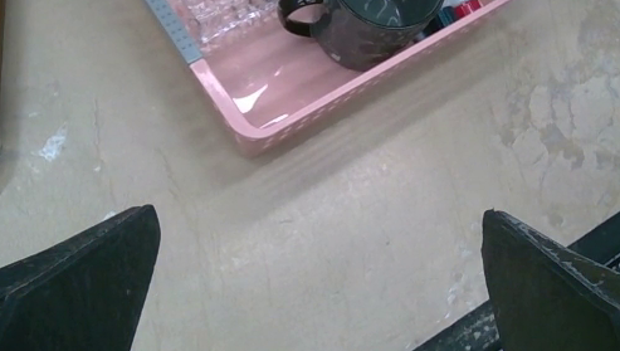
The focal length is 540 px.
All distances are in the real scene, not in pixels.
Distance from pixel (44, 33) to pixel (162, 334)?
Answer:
9.3 inches.
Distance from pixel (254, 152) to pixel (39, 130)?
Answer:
6.0 inches.
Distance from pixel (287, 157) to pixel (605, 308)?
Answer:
13.9 inches.
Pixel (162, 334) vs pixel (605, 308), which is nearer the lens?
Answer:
Pixel (605, 308).
